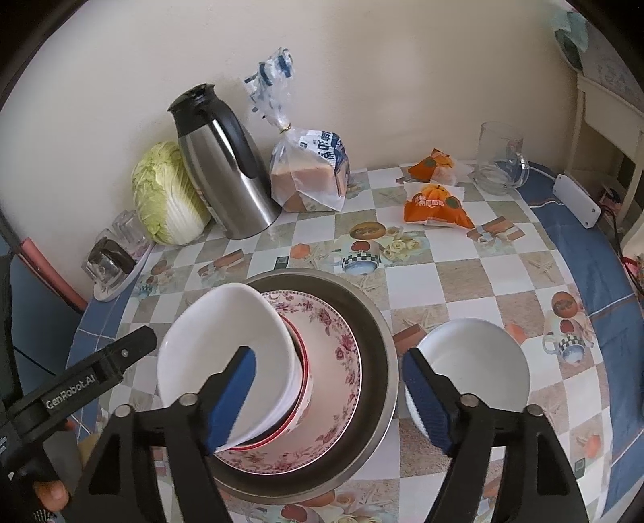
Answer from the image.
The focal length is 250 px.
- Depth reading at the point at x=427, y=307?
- Approximately 26.6 cm
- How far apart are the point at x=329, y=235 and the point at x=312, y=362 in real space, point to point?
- Approximately 20.5 cm
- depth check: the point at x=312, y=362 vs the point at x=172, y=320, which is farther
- The point at x=172, y=320
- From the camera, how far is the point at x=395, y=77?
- Approximately 31.4 cm
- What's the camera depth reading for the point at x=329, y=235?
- Approximately 37.2 cm
